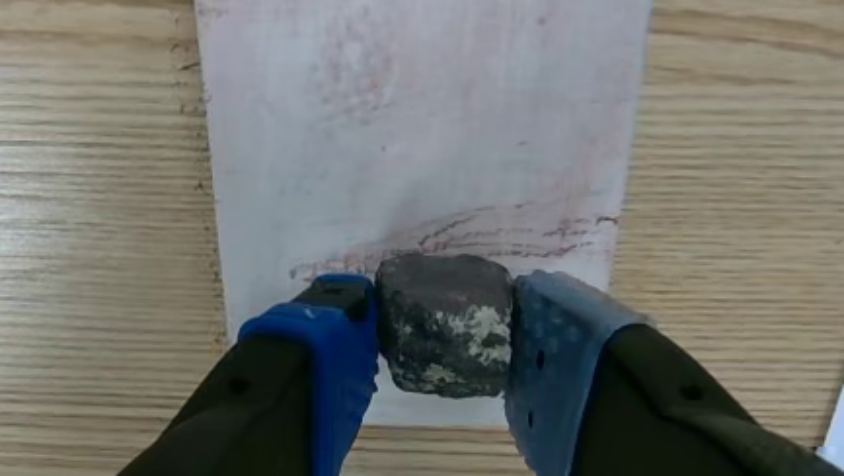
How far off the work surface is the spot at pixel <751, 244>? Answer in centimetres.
0.0 cm.
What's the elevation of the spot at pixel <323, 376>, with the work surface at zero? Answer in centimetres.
2.7 cm.
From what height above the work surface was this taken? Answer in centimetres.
12.1 cm.
